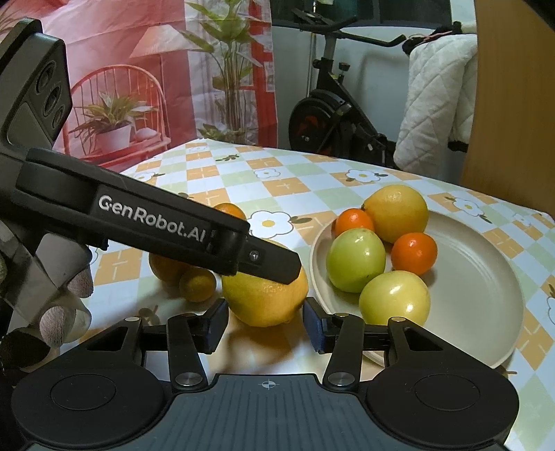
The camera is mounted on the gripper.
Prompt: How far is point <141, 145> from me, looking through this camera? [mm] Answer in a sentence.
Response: The camera sees point <141, 145> at a depth of 855 mm.

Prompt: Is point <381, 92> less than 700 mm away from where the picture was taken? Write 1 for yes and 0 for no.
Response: 0

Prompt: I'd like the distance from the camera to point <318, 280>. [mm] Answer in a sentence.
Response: From where the picture was taken, point <318, 280> is about 185 mm away.

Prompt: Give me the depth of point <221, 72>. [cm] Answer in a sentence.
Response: The distance between the lens and point <221, 72> is 86 cm.

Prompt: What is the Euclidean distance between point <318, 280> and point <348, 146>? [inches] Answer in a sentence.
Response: The Euclidean distance from point <318, 280> to point <348, 146> measures 44 in.

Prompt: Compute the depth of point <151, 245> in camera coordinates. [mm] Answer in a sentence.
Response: Seen from the camera, point <151, 245> lies at a depth of 74 mm.

